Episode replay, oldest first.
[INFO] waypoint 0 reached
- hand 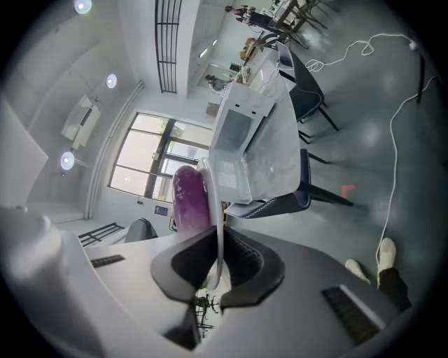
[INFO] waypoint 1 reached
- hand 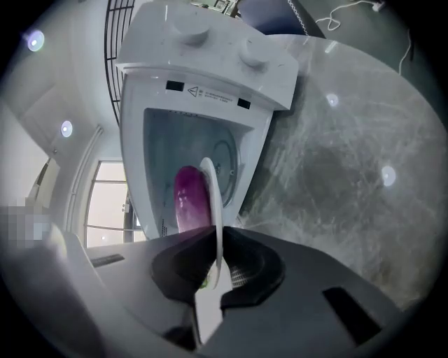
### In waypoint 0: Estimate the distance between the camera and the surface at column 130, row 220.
The camera is 293.5 cm from the surface at column 130, row 220.

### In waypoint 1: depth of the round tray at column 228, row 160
The depth is 27.0 cm.

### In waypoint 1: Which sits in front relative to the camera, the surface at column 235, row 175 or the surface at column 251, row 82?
The surface at column 251, row 82, I think.

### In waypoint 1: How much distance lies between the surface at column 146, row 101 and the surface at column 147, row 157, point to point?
approx 8.2 cm

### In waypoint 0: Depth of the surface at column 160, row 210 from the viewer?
About 332.6 cm.

